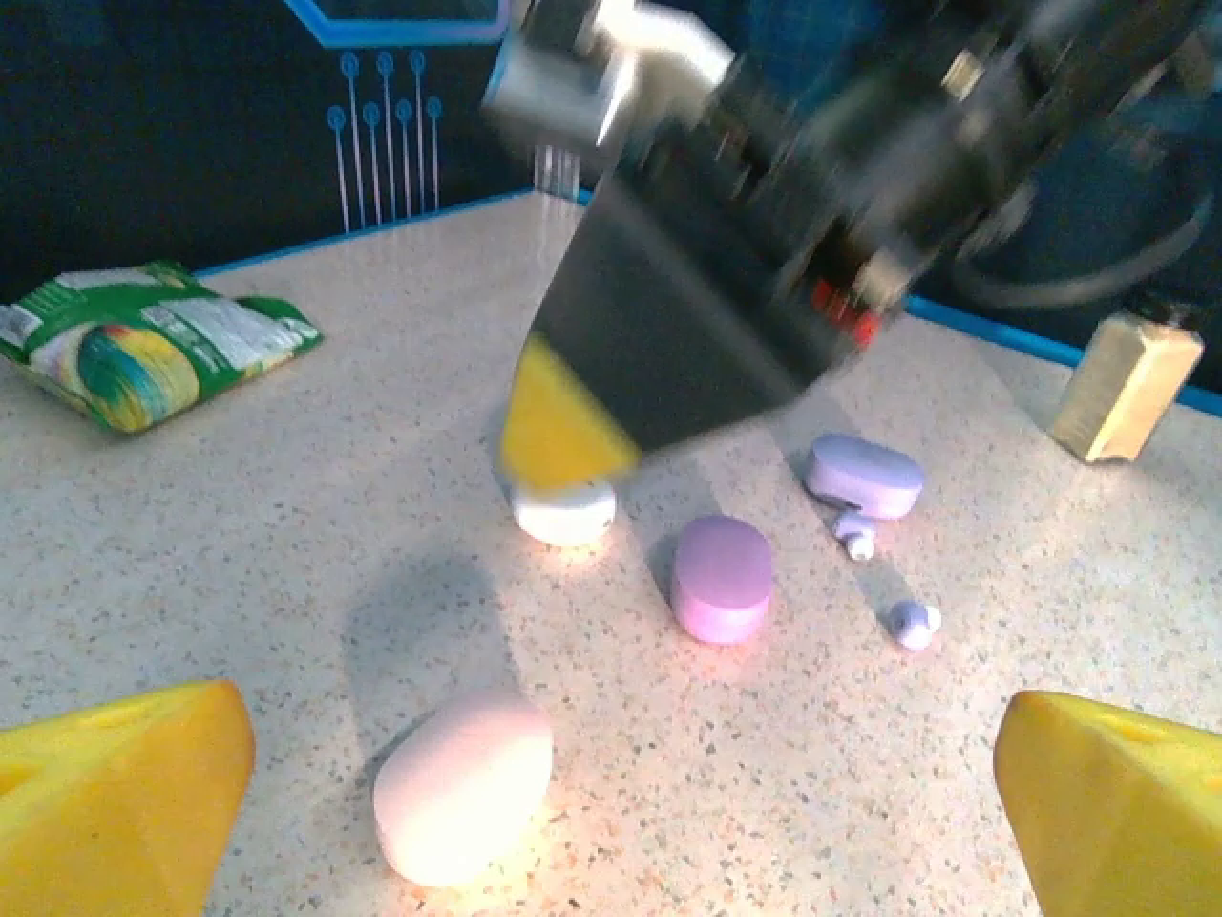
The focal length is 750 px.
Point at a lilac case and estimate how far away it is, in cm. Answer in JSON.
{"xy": [854, 472], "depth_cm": 37.5}
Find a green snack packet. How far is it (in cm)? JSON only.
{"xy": [134, 344], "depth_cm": 37.7}
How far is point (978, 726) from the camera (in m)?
0.28
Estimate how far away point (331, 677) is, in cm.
26.8
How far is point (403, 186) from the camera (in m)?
0.70
